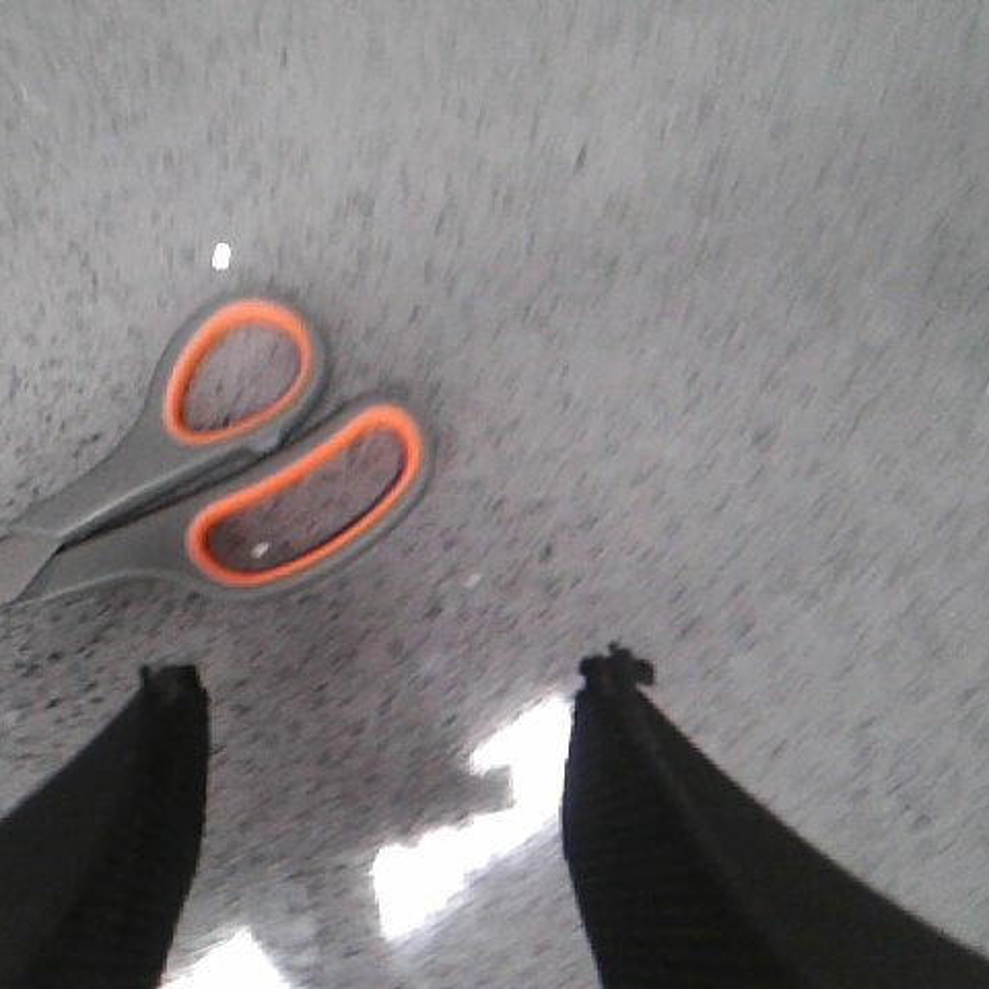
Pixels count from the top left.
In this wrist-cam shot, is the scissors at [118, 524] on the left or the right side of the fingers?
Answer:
left
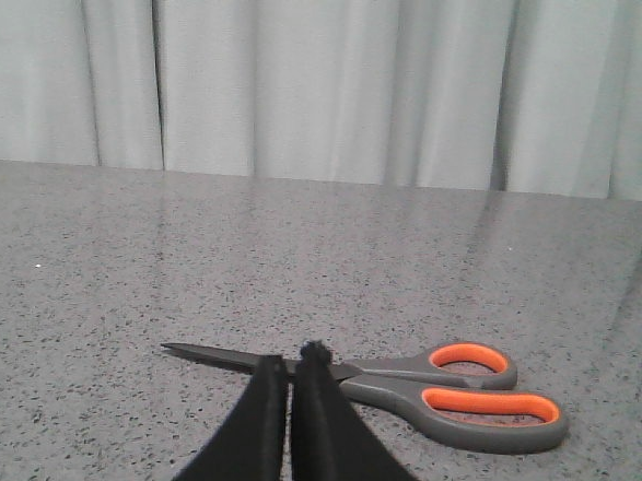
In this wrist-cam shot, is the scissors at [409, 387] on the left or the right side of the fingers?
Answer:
right
